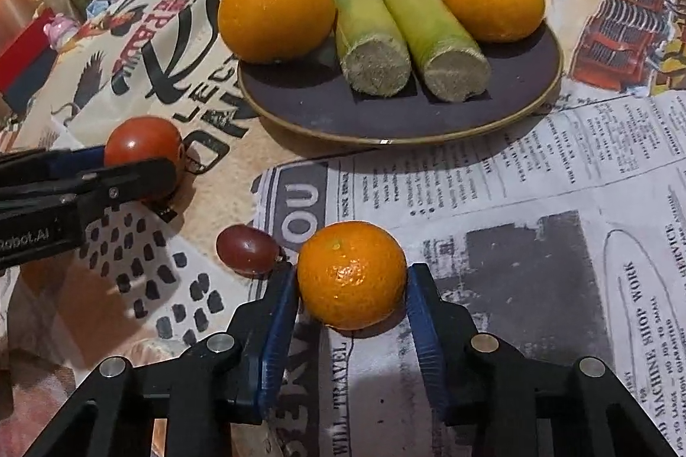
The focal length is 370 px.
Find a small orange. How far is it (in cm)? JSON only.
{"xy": [350, 268], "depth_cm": 11.0}
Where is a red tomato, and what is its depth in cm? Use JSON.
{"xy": [144, 137], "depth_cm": 16.8}
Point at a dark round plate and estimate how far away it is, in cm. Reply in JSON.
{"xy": [307, 97], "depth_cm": 19.9}
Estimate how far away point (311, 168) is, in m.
0.178
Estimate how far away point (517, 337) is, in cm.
11.5
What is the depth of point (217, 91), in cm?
23.0
